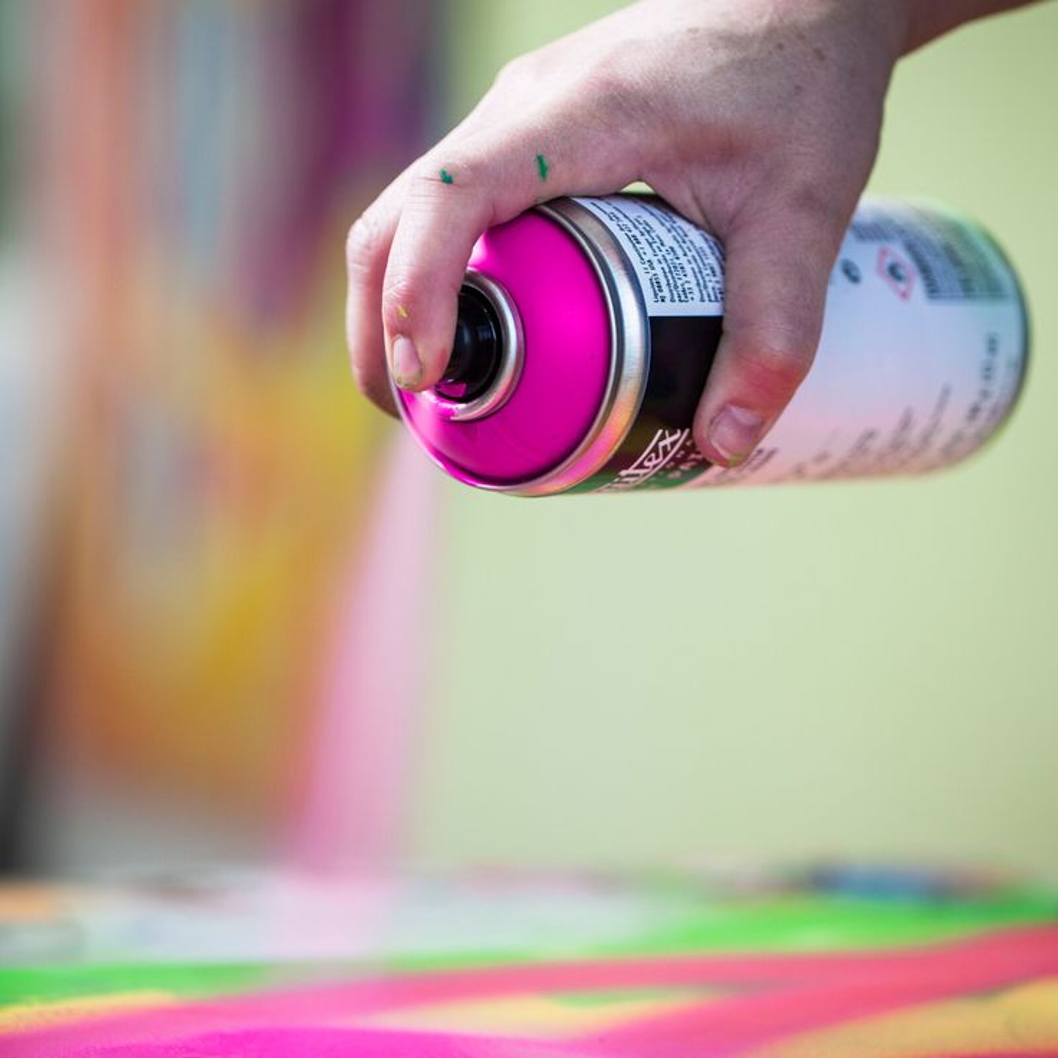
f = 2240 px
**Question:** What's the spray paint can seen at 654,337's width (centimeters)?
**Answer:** 5.7

